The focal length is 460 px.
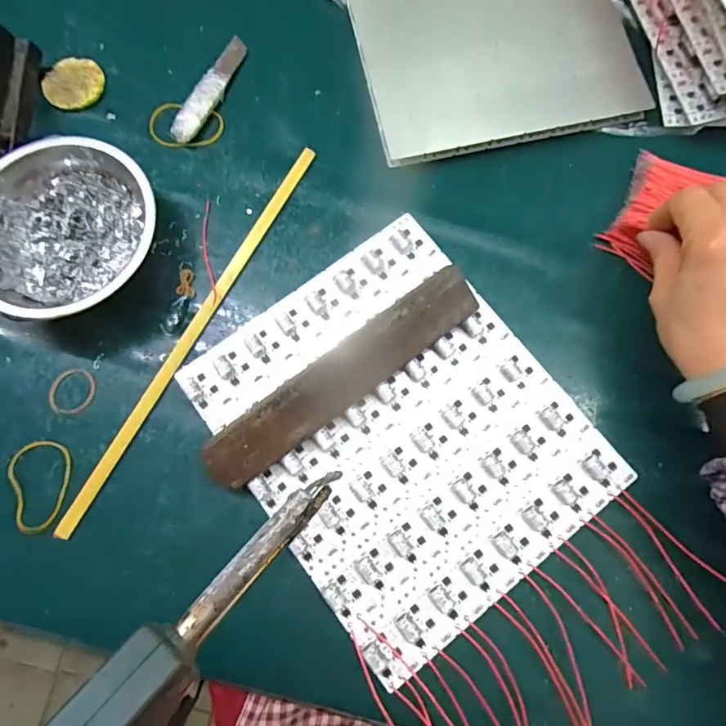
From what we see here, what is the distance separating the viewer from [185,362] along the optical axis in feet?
1.047

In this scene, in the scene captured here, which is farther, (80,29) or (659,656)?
(80,29)

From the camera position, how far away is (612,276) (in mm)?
338

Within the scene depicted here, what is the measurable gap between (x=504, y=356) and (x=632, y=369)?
8.9cm

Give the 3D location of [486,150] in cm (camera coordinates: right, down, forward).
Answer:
(9.5, -16.5, 36.0)

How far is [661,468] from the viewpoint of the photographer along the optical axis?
303 mm

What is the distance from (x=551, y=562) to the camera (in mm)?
288

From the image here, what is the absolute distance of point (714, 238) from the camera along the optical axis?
9.82 inches

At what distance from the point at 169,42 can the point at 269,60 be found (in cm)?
8.4

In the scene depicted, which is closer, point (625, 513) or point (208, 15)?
point (625, 513)

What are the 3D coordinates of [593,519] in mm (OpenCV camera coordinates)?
(146, 99, 294)

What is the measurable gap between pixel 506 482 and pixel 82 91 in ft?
1.429

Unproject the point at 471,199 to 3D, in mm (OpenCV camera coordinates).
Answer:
(82, -124, 352)

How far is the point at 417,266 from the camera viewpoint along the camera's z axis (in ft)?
1.101

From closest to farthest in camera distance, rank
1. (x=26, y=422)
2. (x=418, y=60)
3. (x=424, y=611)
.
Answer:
(x=424, y=611) < (x=26, y=422) < (x=418, y=60)

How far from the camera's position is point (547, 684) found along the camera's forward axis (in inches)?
10.66

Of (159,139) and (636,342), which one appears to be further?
(159,139)

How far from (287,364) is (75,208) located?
0.634ft

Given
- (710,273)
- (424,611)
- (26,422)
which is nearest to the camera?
(710,273)

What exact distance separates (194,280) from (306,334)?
0.301ft

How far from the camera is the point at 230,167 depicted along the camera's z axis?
0.357 m

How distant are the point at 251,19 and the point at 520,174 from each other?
0.851 feet

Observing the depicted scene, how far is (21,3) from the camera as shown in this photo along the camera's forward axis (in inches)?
14.92
